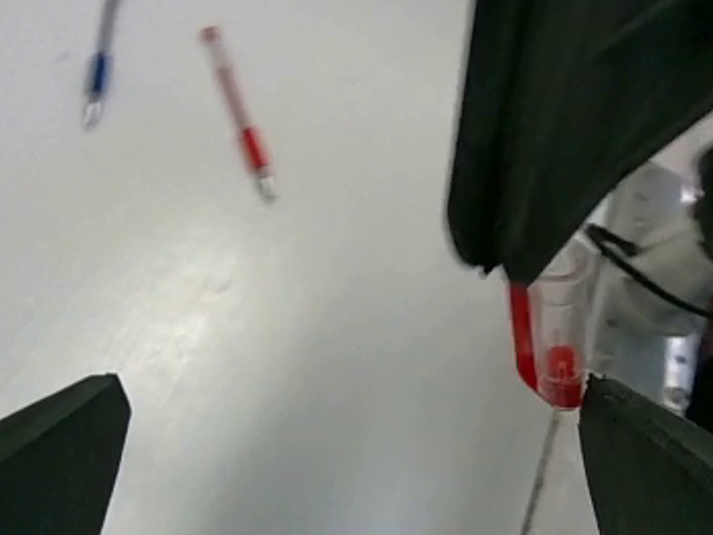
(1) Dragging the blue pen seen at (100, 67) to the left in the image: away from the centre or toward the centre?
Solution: away from the centre
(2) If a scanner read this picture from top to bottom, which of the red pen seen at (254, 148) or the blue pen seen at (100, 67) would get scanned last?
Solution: the red pen
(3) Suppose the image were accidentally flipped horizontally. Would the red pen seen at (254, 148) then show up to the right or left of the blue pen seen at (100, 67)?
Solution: left
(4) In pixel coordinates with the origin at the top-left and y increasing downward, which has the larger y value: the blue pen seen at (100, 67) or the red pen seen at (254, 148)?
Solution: the red pen
